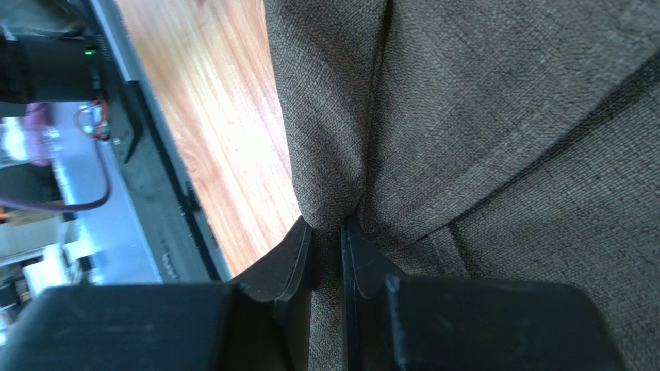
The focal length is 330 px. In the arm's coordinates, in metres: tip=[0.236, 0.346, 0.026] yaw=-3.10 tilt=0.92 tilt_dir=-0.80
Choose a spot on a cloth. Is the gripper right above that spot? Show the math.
Cloth: at (471, 108)
Going straight down, the gripper lands at: (346, 214)
Gap right in the picture ≈ 0.057 m
Gap up in the picture ≈ 0.050 m
Picture right, in the arm's axes = (cos(yaw), sin(yaw)) = (cos(-3.10), sin(-3.10)) = (-0.999, -0.042)
Picture up, in the arm's axes = (-sin(yaw), cos(yaw)) = (0.042, -0.999)
Move = gap right × picture right + gap up × picture up = 0.057 × (-0.999, -0.042) + 0.050 × (0.042, -0.999) = (-0.055, -0.052) m
Target = tip + move = (0.236, 0.346) + (-0.055, -0.052) = (0.181, 0.294) m
Distance to move = √((-0.055)² + (-0.052)²) = 0.076 m
Lined up (within 0.02 m)? 0.076 ≥ 0.02, so no
